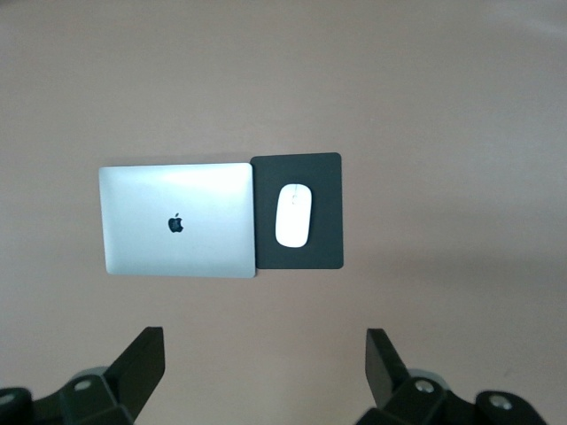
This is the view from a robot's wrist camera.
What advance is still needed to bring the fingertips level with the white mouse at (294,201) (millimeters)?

About 446mm.

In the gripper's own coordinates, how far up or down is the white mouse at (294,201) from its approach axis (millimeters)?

Shift 49mm up.

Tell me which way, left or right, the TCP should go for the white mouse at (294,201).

Looks like right.

